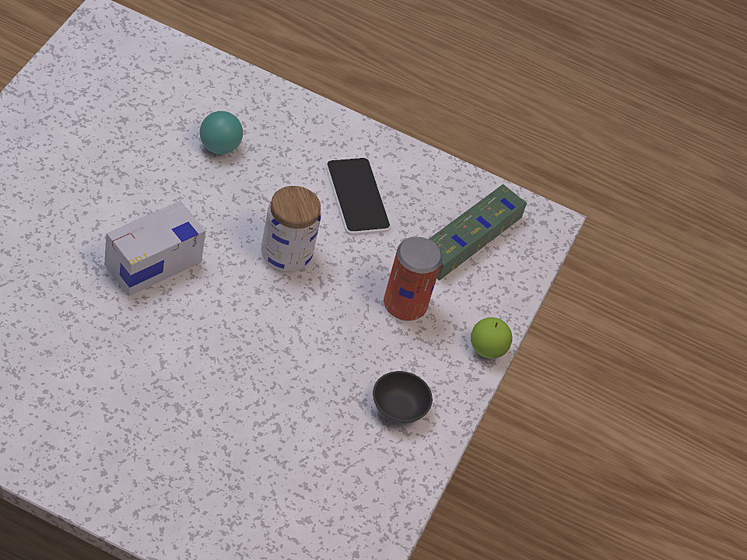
> Determine whether the ball near 221,132 is located at a distance greater than 5.8 m from the camera. Yes or no?
No
> Determine whether the phone near 358,196 is located at a distance greater than 6 m from the camera. Yes or no?
No
> Determine whether point 499,345 is located at a distance greater than 3 m from the camera. Yes or no?
No
> Determine whether the bowl near 402,397 is located at a distance greater than 1 m from the camera. Yes or no?
Yes
> Determine whether the box near 154,247 is located at a distance greater than 2 m from the camera. Yes or no?
Yes
> Determine whether point 599,274 is located at a distance greater than 2 m from the camera. Yes or no?
Yes
> What's the camera depth reading for point 98,432? [m]
2.25 m
